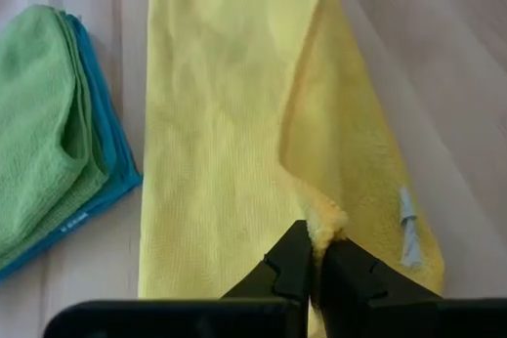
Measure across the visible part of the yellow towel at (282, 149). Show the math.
Real size ≈ 14.3 cm
Opposite edges: (146, 149), (397, 149)
Size in pixels = 397 - 146 = 251 px
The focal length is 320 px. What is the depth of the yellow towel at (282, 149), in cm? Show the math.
Distance from the camera = focal length · real size / size in pixels = 320 · 14.3 / 251 = 18.2 cm
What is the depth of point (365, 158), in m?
0.154
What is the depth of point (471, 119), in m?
0.155
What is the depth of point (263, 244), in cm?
15.0
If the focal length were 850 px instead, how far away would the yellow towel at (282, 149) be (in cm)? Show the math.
Distance from the camera = focal length · real size / size in pixels = 850 · 14.3 / 251 = 48.4 cm
